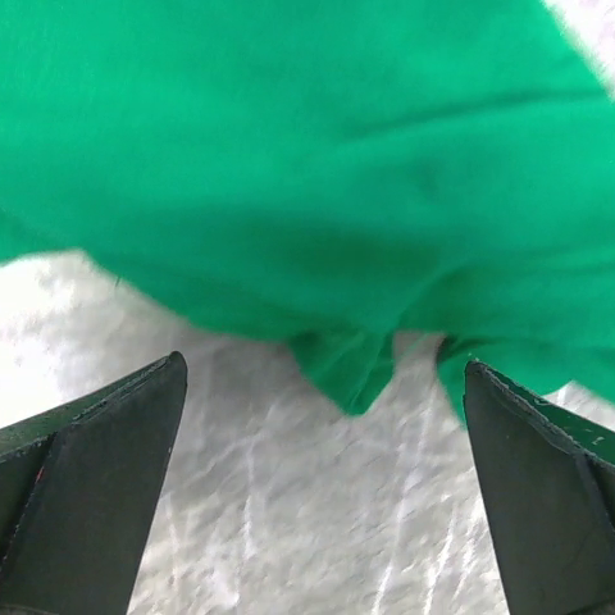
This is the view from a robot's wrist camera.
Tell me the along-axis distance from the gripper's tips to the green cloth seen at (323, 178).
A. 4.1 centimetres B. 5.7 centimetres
A
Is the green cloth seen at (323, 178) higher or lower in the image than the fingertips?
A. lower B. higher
B
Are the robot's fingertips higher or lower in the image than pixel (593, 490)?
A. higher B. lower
A
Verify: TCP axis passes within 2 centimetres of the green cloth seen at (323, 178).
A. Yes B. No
B
